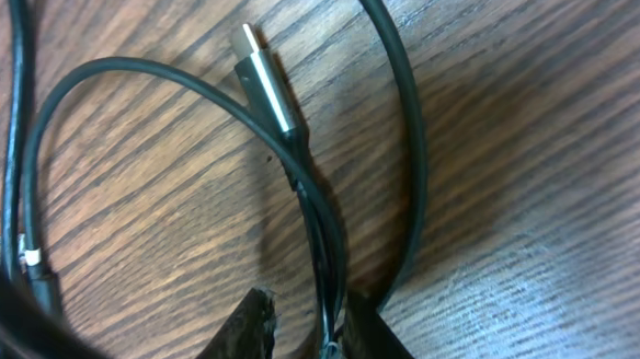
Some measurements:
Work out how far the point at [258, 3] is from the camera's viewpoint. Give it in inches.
It's roughly 3.5 in from the lens.
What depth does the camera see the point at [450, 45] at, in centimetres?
8.0 cm from the camera.
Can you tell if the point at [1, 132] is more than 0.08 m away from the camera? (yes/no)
yes
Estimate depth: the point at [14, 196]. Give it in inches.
I'd say 4.9 in.
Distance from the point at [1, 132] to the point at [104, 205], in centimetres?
approx 4.7 cm
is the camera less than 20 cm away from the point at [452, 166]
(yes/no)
yes
